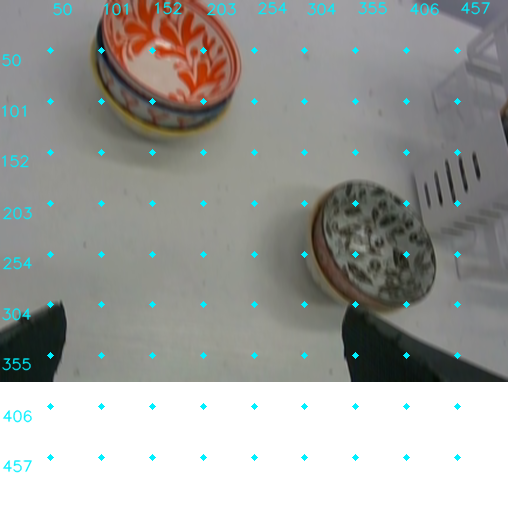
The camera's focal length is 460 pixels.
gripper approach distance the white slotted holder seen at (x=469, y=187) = 265 mm
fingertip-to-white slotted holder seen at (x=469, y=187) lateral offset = Right 248 mm
